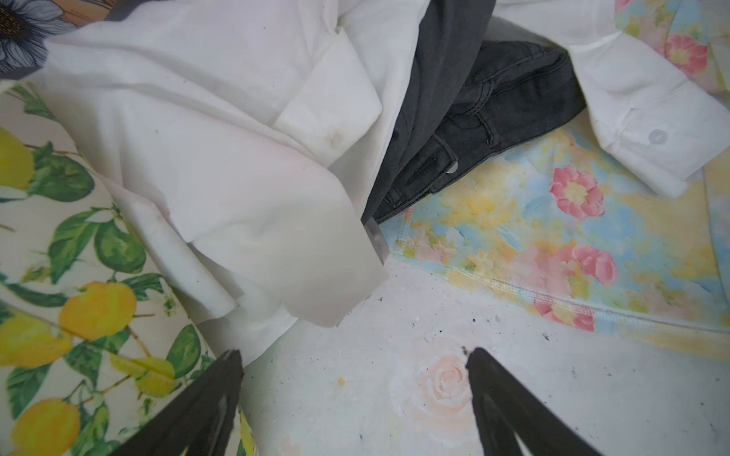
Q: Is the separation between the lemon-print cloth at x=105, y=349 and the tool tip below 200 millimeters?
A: Yes
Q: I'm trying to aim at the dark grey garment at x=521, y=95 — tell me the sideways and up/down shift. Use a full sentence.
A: Relative to where the gripper currently aims, the dark grey garment at x=521, y=95 lies 158 millimeters right and 77 millimeters up.
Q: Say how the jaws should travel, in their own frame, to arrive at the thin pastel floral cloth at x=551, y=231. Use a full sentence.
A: The gripper should go 176 millimeters right, 23 millimeters down and 135 millimeters forward.
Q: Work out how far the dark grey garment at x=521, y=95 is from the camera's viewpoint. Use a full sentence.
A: The estimated depth of the dark grey garment at x=521, y=95 from the camera is 241 millimeters.
